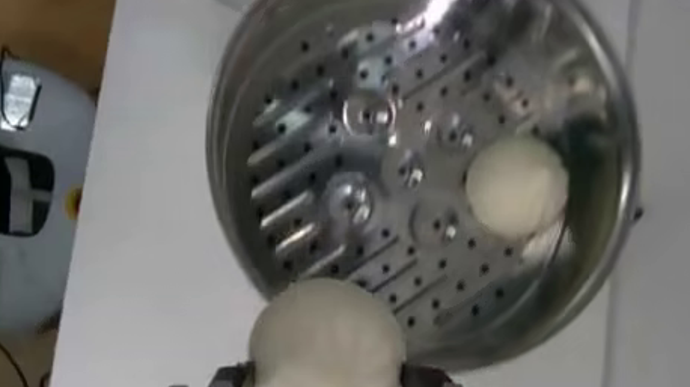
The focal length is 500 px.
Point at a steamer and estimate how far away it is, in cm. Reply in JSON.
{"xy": [422, 160], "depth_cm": 39.5}
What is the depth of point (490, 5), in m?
0.385
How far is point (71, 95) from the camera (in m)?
1.068
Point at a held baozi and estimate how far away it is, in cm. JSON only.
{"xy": [326, 348], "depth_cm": 22.8}
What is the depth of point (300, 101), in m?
0.389
